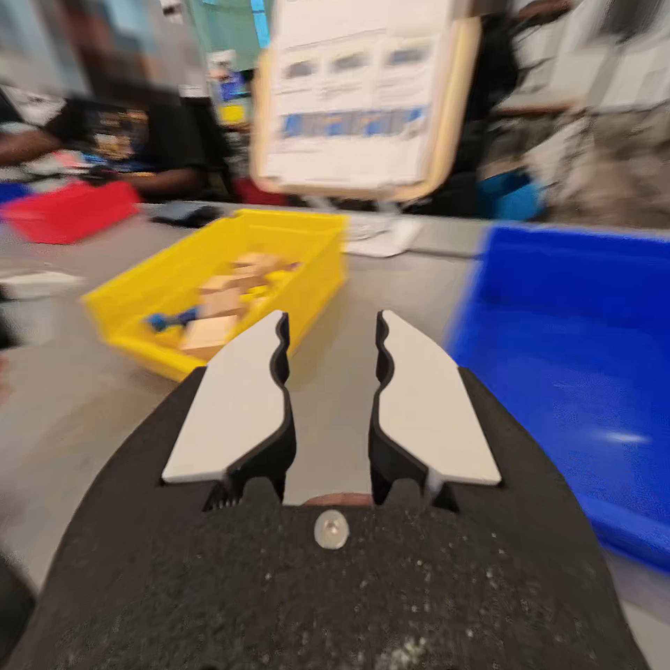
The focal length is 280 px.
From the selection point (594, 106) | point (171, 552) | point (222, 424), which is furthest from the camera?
point (594, 106)

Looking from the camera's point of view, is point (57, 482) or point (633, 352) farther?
point (633, 352)

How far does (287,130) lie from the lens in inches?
19.01

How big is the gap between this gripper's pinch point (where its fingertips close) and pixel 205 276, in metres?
0.375

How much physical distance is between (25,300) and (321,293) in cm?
29.4

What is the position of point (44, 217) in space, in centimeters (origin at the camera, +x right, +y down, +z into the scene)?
(-77.5, -31.3, 75.0)

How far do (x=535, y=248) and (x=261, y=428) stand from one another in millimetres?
394

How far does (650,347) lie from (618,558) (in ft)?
0.790

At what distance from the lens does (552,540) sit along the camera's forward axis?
5.2 cm

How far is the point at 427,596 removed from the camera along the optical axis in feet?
0.138

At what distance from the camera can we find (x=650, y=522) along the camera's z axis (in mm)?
157

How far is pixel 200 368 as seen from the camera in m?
0.091

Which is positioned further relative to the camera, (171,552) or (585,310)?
(585,310)

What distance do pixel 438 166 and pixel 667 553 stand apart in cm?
43.6

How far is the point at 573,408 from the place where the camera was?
0.266 metres

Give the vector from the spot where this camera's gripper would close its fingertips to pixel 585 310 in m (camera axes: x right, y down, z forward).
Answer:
(0.317, -0.021, 0.212)

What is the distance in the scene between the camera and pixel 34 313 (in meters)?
0.241

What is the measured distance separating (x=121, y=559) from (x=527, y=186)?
237.9cm

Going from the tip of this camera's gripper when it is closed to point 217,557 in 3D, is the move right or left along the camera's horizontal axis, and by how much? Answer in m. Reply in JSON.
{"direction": "left", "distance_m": 0.018}

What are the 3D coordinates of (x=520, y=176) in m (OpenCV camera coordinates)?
(1.305, -1.116, 1.982)

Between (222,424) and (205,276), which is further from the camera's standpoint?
(205,276)

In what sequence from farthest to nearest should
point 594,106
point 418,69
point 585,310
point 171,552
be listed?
point 594,106, point 418,69, point 585,310, point 171,552

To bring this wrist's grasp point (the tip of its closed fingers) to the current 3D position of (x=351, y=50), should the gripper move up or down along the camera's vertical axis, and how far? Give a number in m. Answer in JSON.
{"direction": "up", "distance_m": 0.413}

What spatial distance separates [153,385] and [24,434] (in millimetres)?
136

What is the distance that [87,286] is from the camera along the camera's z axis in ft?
1.837

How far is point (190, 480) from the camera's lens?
0.061 meters

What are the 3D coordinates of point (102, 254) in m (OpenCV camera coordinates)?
(-0.558, -0.193, 0.673)
